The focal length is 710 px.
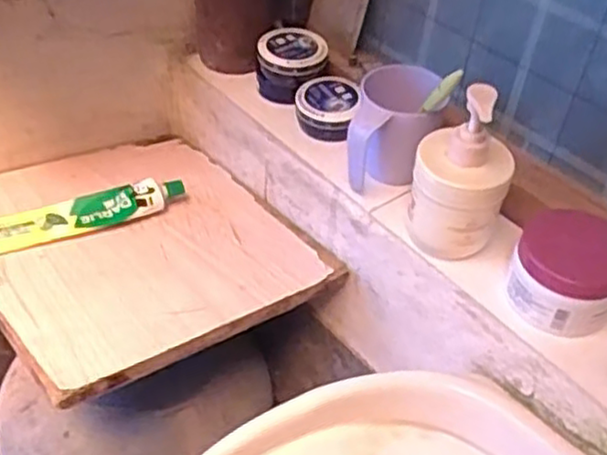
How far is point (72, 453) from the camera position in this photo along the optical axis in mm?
714

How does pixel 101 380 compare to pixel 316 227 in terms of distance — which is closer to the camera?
pixel 101 380

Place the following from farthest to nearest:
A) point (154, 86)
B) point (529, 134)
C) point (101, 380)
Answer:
point (154, 86), point (529, 134), point (101, 380)

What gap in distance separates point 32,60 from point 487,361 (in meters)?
0.541

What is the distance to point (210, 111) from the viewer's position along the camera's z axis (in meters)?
0.806

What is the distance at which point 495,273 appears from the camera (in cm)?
60.3

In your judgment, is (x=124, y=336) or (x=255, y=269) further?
(x=255, y=269)

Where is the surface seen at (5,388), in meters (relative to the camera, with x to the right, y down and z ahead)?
(-0.336, 0.182, 0.808)

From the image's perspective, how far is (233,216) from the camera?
74.6cm

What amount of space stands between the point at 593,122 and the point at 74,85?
1.776 feet

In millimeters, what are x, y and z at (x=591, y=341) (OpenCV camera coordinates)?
(228, 90, 555)

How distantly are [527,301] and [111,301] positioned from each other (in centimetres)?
35.4

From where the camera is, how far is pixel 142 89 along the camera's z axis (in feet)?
2.756

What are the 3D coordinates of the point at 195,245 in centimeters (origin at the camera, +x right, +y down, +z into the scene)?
(-10.6, 1.7, 69.7)

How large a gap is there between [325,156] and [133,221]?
0.208 metres

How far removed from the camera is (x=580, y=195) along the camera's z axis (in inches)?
25.14

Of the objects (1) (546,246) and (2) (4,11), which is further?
(2) (4,11)

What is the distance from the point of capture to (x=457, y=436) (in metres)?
0.575

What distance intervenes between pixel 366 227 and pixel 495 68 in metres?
0.200

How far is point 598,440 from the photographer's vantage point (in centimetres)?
52.0

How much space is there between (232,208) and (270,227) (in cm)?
5.4

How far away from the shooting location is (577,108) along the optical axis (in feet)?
2.013

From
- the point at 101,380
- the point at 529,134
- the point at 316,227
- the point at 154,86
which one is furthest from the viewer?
the point at 154,86
